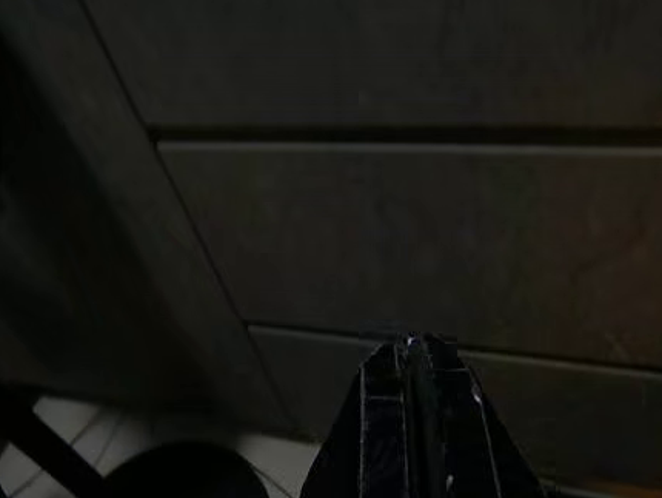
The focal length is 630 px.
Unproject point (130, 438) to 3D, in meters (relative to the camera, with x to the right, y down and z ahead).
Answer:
(-0.335, 0.317, 1.037)

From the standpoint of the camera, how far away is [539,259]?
19.58 inches

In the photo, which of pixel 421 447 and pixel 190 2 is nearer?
pixel 421 447

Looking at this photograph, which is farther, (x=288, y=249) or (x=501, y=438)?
(x=288, y=249)

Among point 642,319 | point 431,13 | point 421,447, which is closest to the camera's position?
point 421,447

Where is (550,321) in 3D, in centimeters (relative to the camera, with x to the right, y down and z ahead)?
(19.8, 6.5, 54.6)

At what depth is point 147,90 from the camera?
50.3 centimetres

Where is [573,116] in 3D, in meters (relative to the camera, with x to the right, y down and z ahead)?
(0.157, -0.085, 0.397)

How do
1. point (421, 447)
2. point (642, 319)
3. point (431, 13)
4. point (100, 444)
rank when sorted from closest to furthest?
1. point (421, 447)
2. point (431, 13)
3. point (642, 319)
4. point (100, 444)

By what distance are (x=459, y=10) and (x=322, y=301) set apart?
0.335 m

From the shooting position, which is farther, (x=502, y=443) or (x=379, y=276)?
(x=379, y=276)

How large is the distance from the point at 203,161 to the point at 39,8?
0.526 feet

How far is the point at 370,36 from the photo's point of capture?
1.330ft

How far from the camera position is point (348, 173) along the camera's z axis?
1.629 feet

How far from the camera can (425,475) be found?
0.070 m

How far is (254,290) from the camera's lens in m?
0.657

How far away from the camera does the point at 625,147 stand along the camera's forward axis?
40.0 cm

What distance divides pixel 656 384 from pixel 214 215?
447 millimetres

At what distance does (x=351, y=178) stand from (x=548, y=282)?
0.187 meters

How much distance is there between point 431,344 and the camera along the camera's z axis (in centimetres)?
9.5

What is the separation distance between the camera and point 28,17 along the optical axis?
491mm

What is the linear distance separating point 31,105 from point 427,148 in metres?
0.351
